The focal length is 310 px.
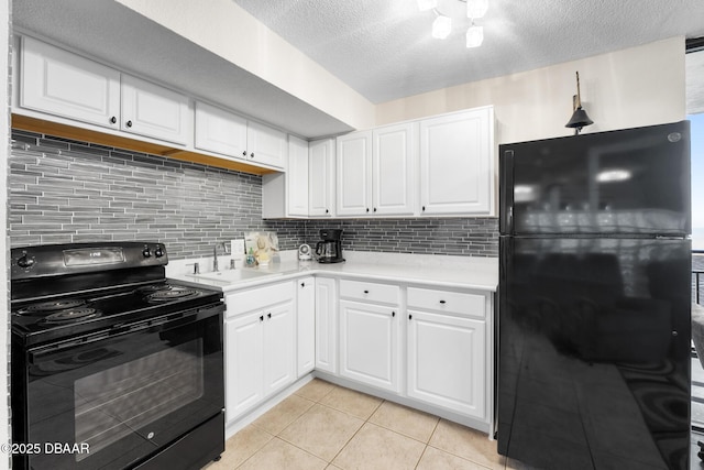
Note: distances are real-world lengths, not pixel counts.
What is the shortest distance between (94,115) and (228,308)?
1.19m

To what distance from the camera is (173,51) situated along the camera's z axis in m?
1.50

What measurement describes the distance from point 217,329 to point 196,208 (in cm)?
104

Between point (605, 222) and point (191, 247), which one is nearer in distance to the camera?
point (605, 222)

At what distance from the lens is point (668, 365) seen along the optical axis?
1.34 m

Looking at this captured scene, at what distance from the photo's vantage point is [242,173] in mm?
2699

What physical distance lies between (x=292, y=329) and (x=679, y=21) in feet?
9.87

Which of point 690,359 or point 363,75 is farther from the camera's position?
point 363,75

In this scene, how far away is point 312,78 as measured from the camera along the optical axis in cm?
218

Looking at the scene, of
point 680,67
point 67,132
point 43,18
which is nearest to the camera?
point 43,18

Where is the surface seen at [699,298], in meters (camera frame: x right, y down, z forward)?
(2.57, 0.47, 2.32)

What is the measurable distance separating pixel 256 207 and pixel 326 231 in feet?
2.18

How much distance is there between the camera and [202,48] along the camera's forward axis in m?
1.49

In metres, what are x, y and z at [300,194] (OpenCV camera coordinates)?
(-0.47, -0.37, 2.88)

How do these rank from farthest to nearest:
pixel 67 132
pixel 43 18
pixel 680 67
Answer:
pixel 680 67, pixel 67 132, pixel 43 18

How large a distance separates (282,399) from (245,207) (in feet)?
5.11

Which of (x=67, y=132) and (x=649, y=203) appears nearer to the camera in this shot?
(x=649, y=203)

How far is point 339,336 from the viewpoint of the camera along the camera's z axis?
7.89ft

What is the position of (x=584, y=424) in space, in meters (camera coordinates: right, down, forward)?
(1.10, 0.89, 1.47)

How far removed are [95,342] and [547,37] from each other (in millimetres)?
2838

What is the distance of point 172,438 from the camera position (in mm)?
1482

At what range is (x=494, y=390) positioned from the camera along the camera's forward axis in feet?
6.18

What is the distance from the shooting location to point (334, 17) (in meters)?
1.75
